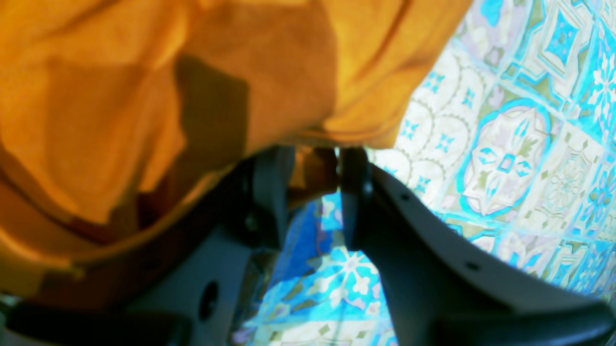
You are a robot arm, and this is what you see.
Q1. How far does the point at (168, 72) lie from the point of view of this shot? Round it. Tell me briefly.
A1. 9 cm from the camera.

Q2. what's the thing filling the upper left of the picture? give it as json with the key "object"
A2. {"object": "orange cloth"}

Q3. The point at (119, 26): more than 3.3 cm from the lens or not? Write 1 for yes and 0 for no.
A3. 1

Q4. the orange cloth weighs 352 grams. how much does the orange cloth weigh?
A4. 352 grams

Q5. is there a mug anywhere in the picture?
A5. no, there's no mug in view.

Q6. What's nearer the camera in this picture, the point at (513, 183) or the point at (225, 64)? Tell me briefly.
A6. The point at (225, 64), it seems.

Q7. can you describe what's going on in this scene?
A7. a gripper with dark fingers is reaching in from the bottom of the view, right up against a bunched-up orange cloth. the cloth lies over a surface with a blue and white patterned tile design.

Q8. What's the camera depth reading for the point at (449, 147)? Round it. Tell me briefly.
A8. Around 16 cm.

